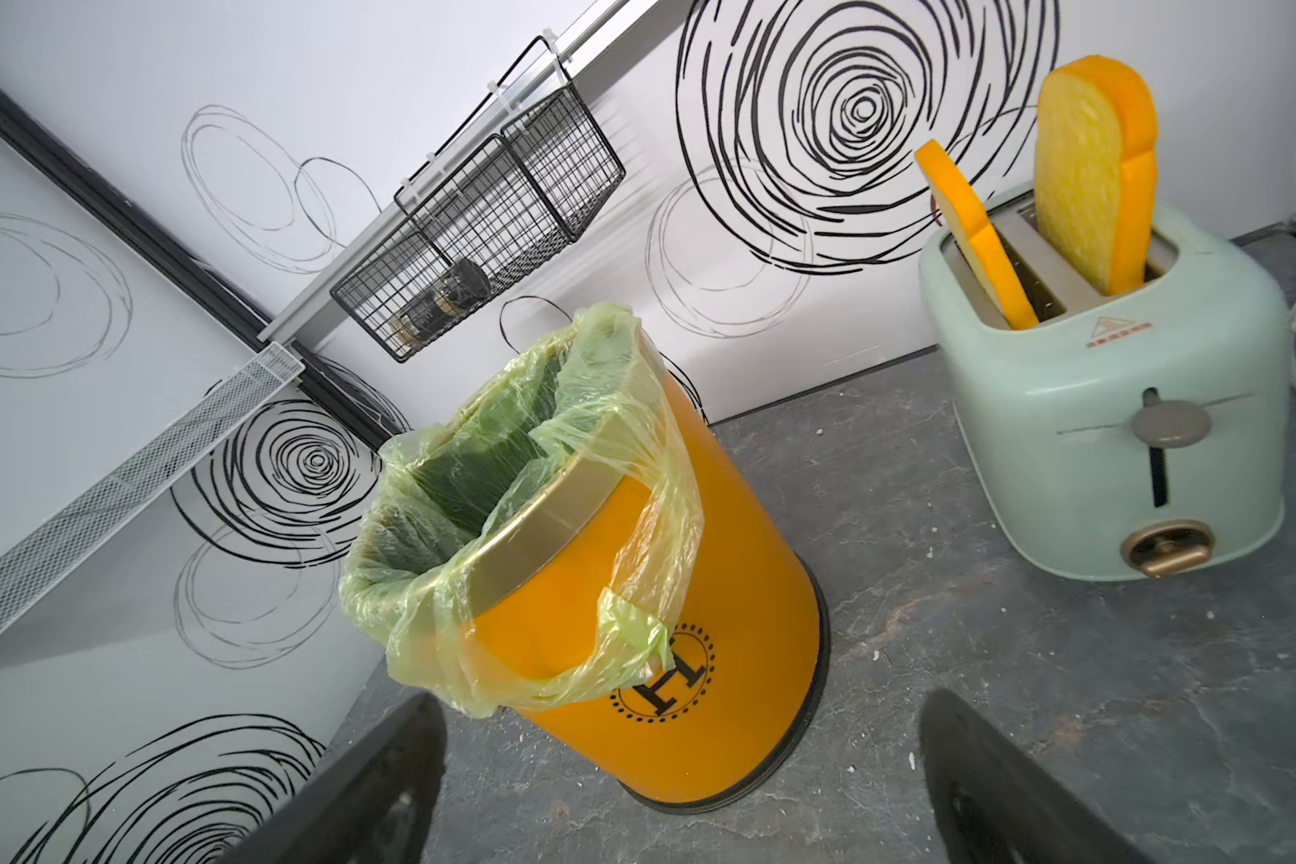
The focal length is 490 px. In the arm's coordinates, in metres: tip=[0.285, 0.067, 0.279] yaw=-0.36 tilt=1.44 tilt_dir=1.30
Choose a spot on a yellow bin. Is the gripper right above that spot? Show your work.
Yellow bin: pixel (681, 590)
Spot straight below the gripper: below the picture
Gap right in the picture ~ -0.058 m
Gap up in the picture ~ 0.106 m
Picture right, in the arm's axes = (cos(yaw), sin(yaw)) = (cos(-0.36), sin(-0.36)) = (0.936, -0.352)
Picture up, in the arm's axes = (-sin(yaw), cos(yaw)) = (0.352, 0.936)
Move = gap right * picture right + gap up * picture up = -0.058 * (0.936, -0.352) + 0.106 * (0.352, 0.936) = (-0.017, 0.120) m
New position = tip + move = (0.285, 0.067) + (-0.017, 0.120) = (0.268, 0.187) m
Length of the move = sqrt((-0.017)**2 + 0.120**2) = 0.121 m
Lined up (within 0.02 m)? 0.121 >= 0.02, so no
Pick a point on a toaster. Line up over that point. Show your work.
Toaster: pixel (1098, 456)
Spot straight below the gripper: below the picture
Gap right in the picture ~ 0.143 m
Gap up in the picture ~ 0.148 m
Picture right, in the arm's axes = (cos(yaw), sin(yaw)) = (cos(-0.36), sin(-0.36)) = (0.936, -0.352)
Picture up, in the arm's axes = (-sin(yaw), cos(yaw)) = (0.352, 0.936)
Move = gap right * picture right + gap up * picture up = 0.143 * (0.936, -0.352) + 0.148 * (0.352, 0.936) = (0.186, 0.088) m
New position = tip + move = (0.285, 0.067) + (0.186, 0.088) = (0.471, 0.155) m
Length of the move = sqrt(0.186**2 + 0.088**2) = 0.206 m
Lined up already (within 0.02 m)? 0.206 >= 0.02, so no
